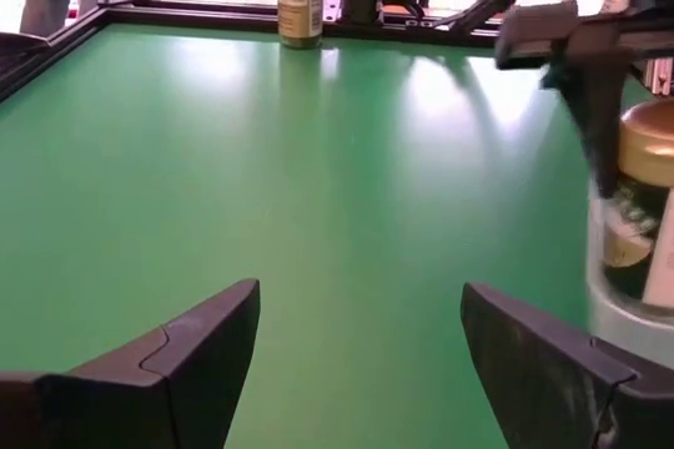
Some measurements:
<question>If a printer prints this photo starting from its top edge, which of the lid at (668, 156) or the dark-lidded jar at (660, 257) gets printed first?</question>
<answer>the lid</answer>
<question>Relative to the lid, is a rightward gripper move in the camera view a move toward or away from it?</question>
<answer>toward</answer>
